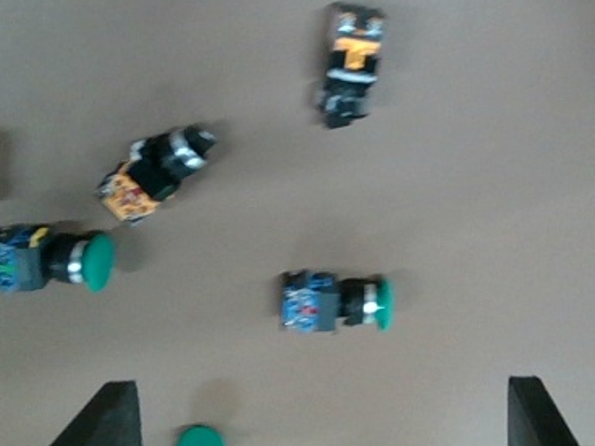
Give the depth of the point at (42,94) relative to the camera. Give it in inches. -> about 16.0 in
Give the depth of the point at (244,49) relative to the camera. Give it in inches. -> about 15.5 in
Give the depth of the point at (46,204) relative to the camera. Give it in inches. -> about 17.4 in
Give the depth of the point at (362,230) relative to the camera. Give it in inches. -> about 17.9 in
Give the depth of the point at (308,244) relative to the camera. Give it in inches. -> about 18.1 in
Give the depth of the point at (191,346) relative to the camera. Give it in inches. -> about 19.6 in
